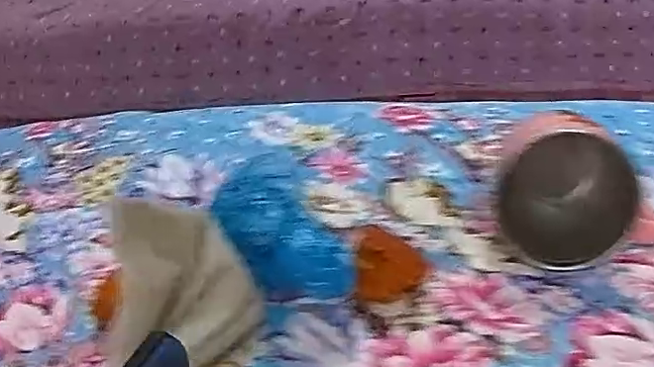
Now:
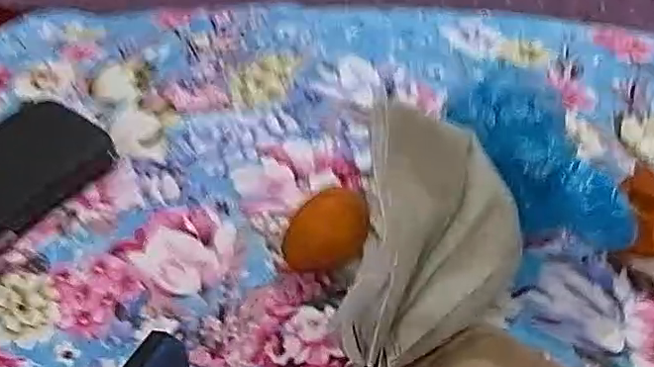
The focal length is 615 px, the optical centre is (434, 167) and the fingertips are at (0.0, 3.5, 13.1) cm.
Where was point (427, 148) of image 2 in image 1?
[162, 230]
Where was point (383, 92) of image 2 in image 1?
[192, 182]
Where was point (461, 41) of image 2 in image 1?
[263, 131]
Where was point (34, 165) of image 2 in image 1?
out of view
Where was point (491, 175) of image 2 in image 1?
[224, 246]
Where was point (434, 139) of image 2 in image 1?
[168, 223]
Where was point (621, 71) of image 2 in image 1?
[399, 141]
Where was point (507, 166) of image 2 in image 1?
[239, 237]
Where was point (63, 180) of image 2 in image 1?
out of view
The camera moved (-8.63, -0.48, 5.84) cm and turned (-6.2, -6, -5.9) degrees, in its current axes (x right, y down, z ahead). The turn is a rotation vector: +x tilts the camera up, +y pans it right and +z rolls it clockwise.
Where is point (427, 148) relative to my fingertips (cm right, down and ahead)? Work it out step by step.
Match in image 1: (162, 230)
Lens distortion: too large to triangulate
Depth ≈ 18.6 cm
Right of the camera = (x - centre x) * depth / focal length = (427 - 434) * 18.6 / 615 = -0.2 cm
Down from the camera = (y - centre y) * depth / focal length = (148 - 167) * 18.6 / 615 = -0.6 cm
Offset = (right, down, depth) - fingertips = (-0.2, -0.6, 18.6) - (0.0, 3.5, 13.1) = (-0.2, -4.1, 5.5) cm
Between the fingers? no
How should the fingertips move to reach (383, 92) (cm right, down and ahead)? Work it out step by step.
Match in image 1: (192, 182)
Lens distortion: too large to triangulate
Depth ≈ 32.5 cm
Right of the camera = (x - centre x) * depth / focal length = (383 - 434) * 32.5 / 615 = -2.7 cm
Down from the camera = (y - centre y) * depth / focal length = (92 - 167) * 32.5 / 615 = -4.0 cm
Offset = (right, down, depth) - fingertips = (-2.7, -4.0, 32.5) - (0.0, 3.5, 13.1) = (-2.7, -7.5, 19.4) cm
Between the fingers? no
